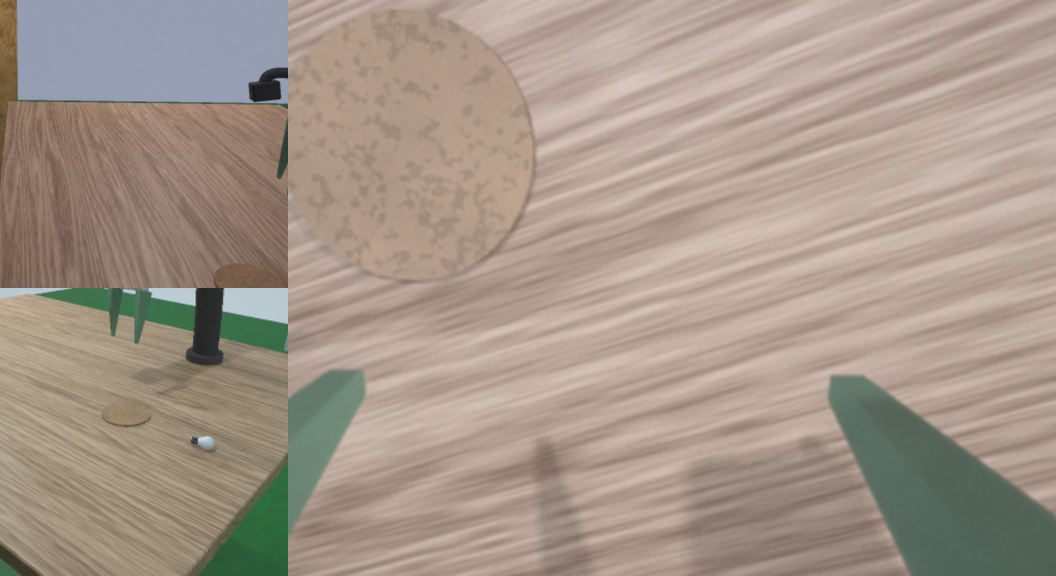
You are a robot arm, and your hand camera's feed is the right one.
[request] how far apart point column 460, row 38 and the coaster near column 406, row 145
I need it in metres. Roughly is fine. Number only.
[reply] 0.04
[request] What is the depth value of the coaster near column 406, row 145, in metres? Roughly is fine. Number only.
[reply] 0.21
[request] What's the range from the camera to point column 1044, row 318, in metres? Roughly is fine. Number only.
[reply] 0.22
[request] Tell me the distance from the camera to point column 556, row 483. I need it in metres. Roughly is fine. Number only.
[reply] 0.23
[request] Find the distance between point column 460, row 38 and the camera. I need it in metres. Roughly is fine. Number only.
[reply] 0.20
[request] depth from camera for point column 845, row 346
I need it in metres. Roughly is fine. Number only.
[reply] 0.22
[request] Tell me how far into the scene point column 895, row 66 sits, measured from the camera. I need it in metres. Roughly is fine. Number only.
[reply] 0.21
[request] Given 0.1 m, is point column 744, row 215 nearer the camera than that?
[reply] no
